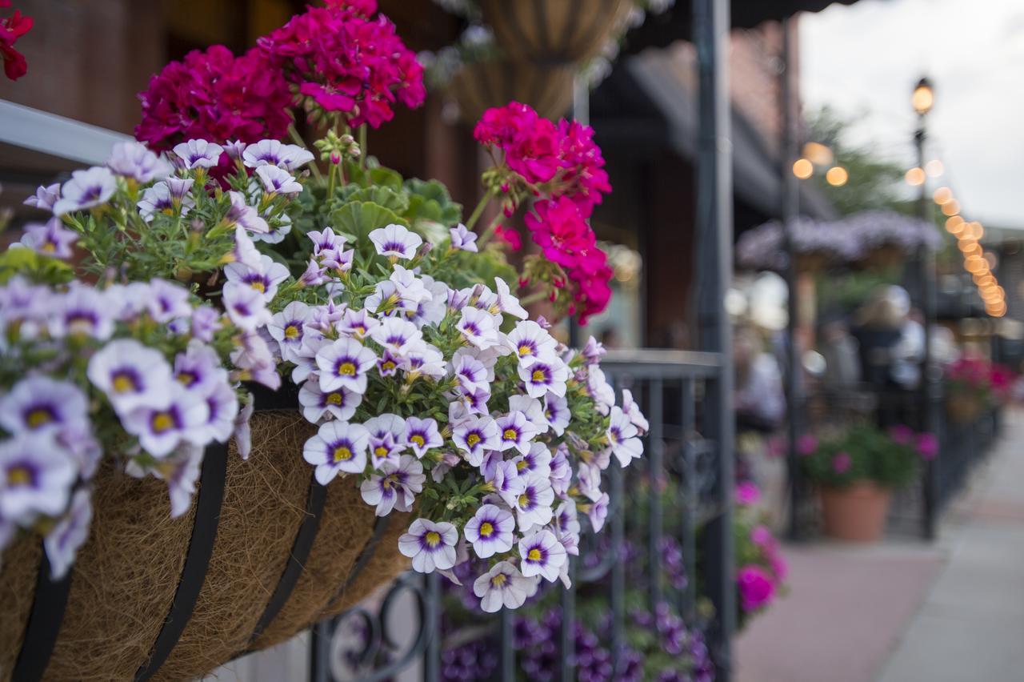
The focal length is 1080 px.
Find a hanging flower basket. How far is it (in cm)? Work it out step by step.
Location: (511, 87)
Edges: (449, 88), (571, 87)
Size in pixels = sqrt((571 - 449)^2 + (88 - 87)^2) = 122 px
Physical size ≈ 40.6 cm
Distance from the camera = focal length * physical size / size in pixels = 1080 * 40.6 / 122 = 359.4 cm
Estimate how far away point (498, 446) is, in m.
1.819
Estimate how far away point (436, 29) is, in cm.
446.6
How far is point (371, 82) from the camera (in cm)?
196.9
